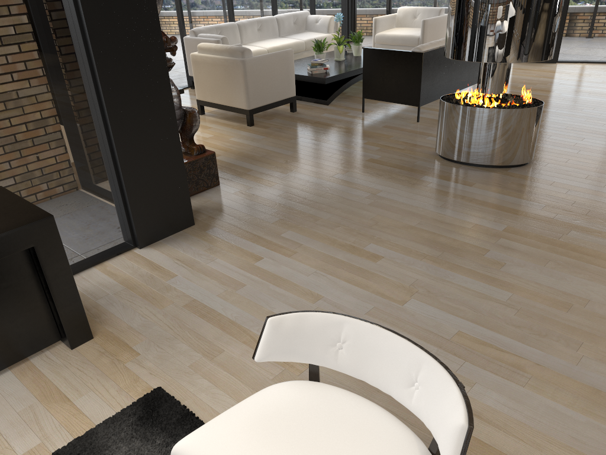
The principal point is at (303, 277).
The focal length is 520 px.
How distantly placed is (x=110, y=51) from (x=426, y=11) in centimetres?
709

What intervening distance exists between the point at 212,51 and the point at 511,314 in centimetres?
491

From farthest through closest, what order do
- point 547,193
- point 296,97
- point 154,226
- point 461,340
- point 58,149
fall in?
point 296,97 → point 547,193 → point 154,226 → point 58,149 → point 461,340

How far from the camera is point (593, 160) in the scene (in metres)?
4.77

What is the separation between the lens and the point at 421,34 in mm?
8237

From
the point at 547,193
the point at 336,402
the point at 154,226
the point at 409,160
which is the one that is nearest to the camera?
the point at 336,402

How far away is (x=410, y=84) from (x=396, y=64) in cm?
28

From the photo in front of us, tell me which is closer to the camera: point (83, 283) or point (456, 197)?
point (83, 283)

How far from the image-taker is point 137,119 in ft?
11.0

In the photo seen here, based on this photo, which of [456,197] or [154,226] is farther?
[456,197]

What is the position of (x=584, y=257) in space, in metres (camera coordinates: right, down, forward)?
(1.80, -0.13, 3.34)

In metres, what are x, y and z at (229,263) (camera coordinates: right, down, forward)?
(-0.49, -0.10, 3.48)

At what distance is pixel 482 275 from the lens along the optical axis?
3210mm

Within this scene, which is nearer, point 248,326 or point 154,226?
point 248,326

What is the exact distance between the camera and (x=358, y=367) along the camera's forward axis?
1783mm

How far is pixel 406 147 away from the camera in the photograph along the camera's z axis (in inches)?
209

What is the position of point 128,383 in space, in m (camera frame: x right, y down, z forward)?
(-0.85, 0.51, 2.54)

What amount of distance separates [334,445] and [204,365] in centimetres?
118

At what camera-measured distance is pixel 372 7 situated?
1022 cm

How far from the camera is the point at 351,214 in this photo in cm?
403

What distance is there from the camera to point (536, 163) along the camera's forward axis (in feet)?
15.6

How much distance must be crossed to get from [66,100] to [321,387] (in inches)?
94.6

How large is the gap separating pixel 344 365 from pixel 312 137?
4.32m
